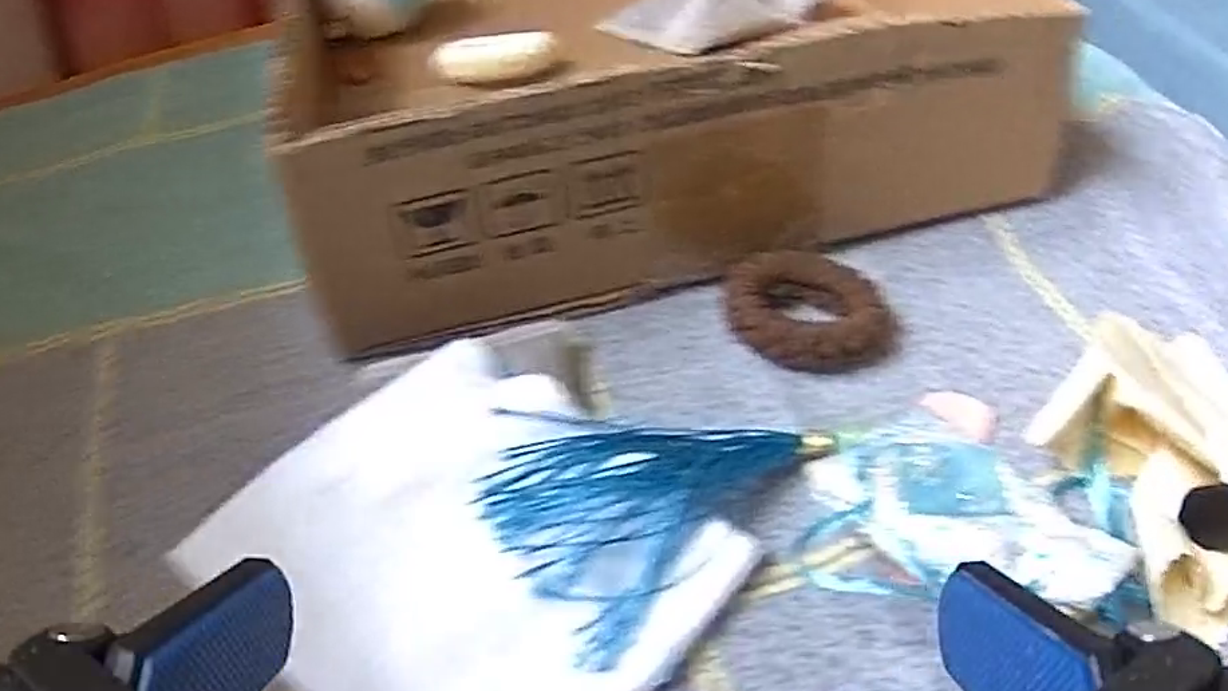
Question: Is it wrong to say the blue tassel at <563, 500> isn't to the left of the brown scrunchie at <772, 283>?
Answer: Yes

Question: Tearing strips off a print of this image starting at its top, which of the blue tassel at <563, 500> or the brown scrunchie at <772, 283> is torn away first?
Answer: The brown scrunchie

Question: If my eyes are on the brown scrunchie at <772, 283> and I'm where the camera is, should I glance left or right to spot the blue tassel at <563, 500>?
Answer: Left

